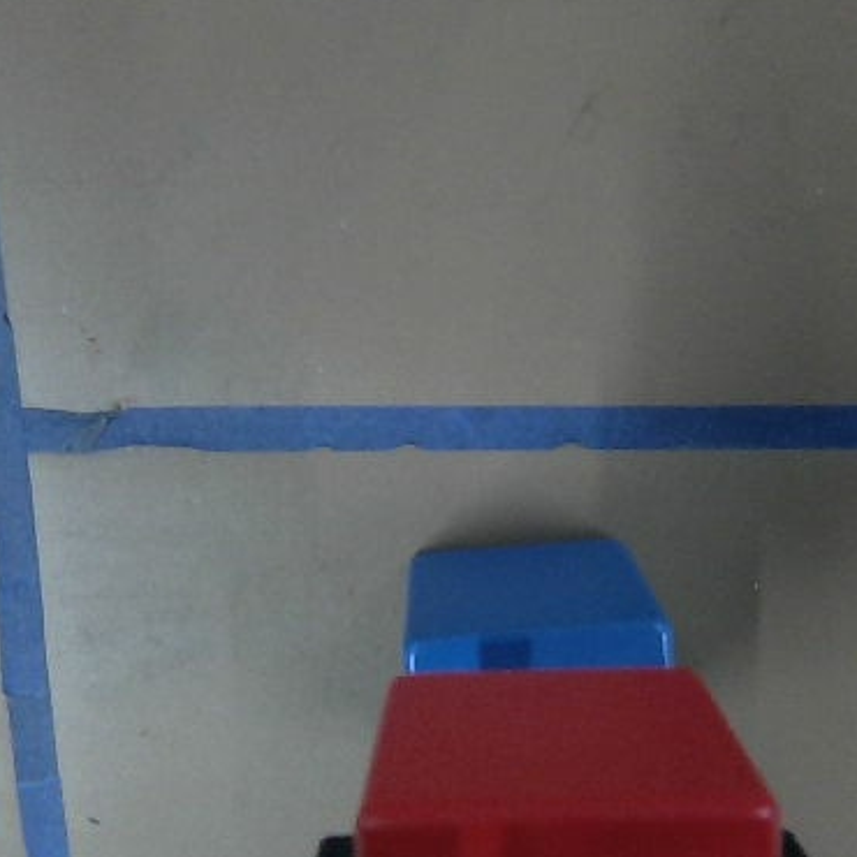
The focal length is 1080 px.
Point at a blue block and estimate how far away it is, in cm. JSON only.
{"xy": [536, 610], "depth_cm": 20.3}
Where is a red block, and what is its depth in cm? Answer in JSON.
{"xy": [568, 828], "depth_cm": 12.9}
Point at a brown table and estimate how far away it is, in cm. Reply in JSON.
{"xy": [422, 181], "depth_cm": 21.7}
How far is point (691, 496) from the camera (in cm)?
23.8
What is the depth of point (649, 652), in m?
0.196
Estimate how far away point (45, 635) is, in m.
0.241
